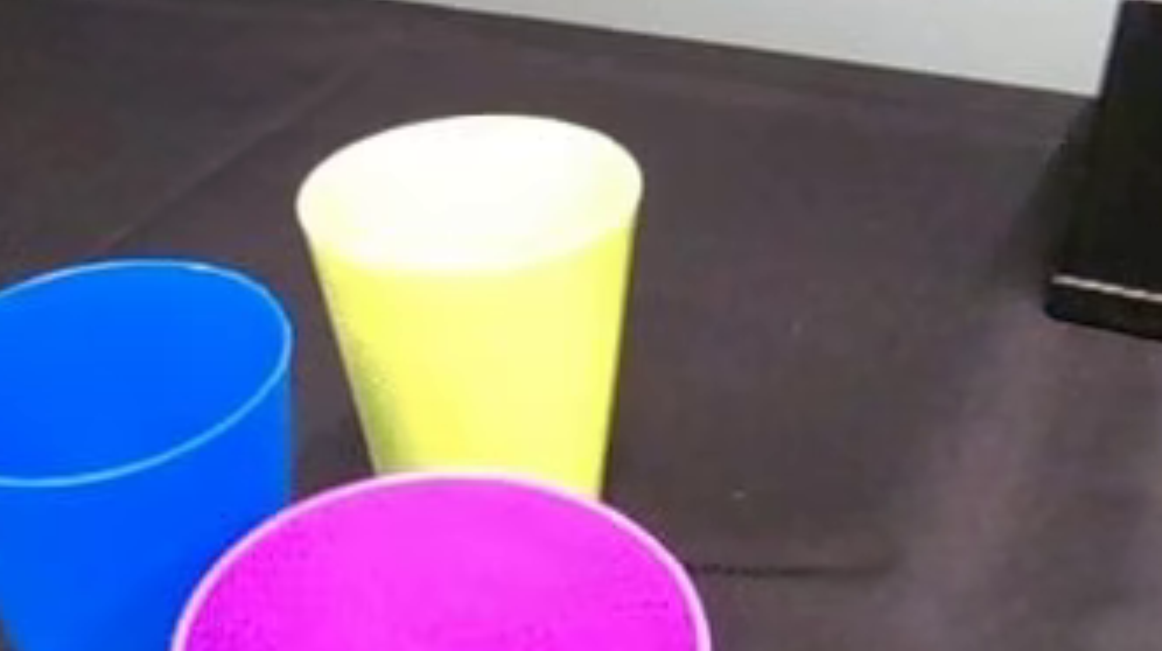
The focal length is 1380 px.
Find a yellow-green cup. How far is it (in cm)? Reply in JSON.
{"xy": [470, 236], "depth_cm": 28.9}
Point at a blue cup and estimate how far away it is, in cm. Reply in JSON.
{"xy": [96, 428], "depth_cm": 25.8}
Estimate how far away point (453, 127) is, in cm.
28.2
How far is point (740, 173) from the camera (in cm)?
43.2
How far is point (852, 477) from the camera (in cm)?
30.9
